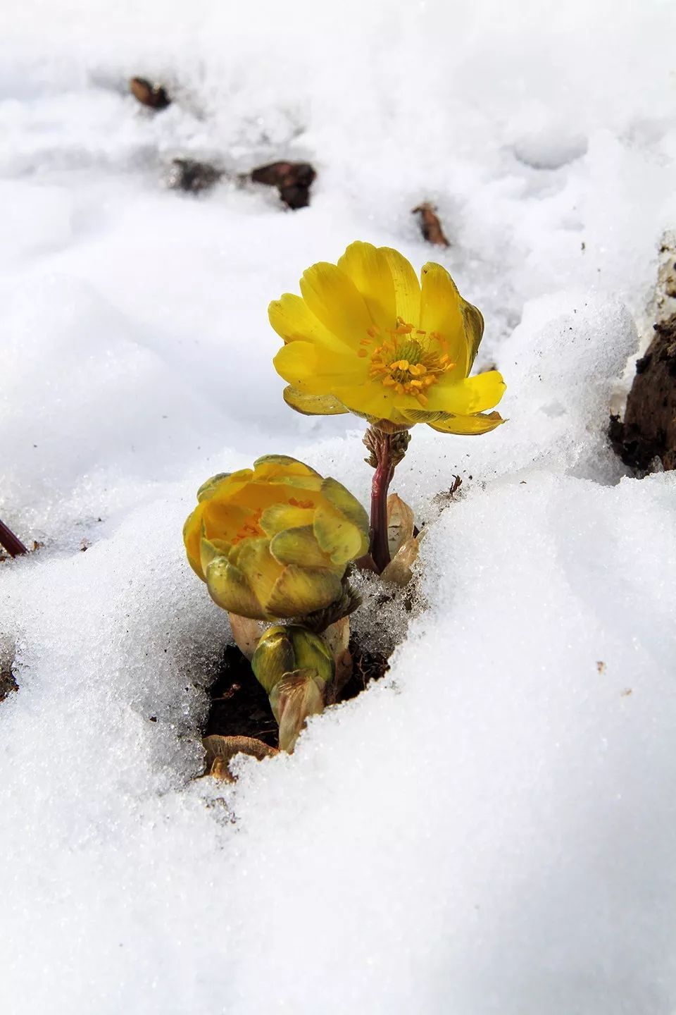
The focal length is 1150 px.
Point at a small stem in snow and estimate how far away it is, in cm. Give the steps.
Position in the image: (380, 486)
Endpoints: (378, 572), (386, 433)
Size in the image = √((386 - 378)² + (572 - 433)²) = 139 px
True size ≈ 2.3 cm
Depth = focal length × true size / size in the image = 1150 × 2.3 / 139 = 19.0 cm
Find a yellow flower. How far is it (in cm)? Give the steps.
Position in the image: (384, 345)
Endpoints: (277, 300), (502, 394)
Size in the image = √((502 - 277)² + (394 - 300)²) = 244 px
True size ≈ 4.0 cm
Depth = focal length × true size / size in the image = 1150 × 4.0 / 244 = 18.9 cm
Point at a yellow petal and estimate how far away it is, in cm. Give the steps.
Position in the image: (444, 315)
Endpoints: (429, 263), (464, 376)
Size in the image = √((464 - 429)² + (376 - 263)²) = 118 px
True size ≈ 2.0 cm
Depth = focal length × true size / size in the image = 1150 × 2.0 / 118 = 19.5 cm
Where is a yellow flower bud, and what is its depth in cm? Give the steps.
Position in the image: (274, 538)
Endpoints: (186, 546), (368, 530)
Size in the image = √((368 - 186)² + (546 - 530)²) = 183 px
True size ≈ 2.7 cm
Depth = focal length × true size / size in the image = 1150 × 2.7 / 183 = 17.0 cm
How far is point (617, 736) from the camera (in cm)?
15.7
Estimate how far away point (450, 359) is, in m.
0.191
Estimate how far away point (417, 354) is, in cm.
19.2
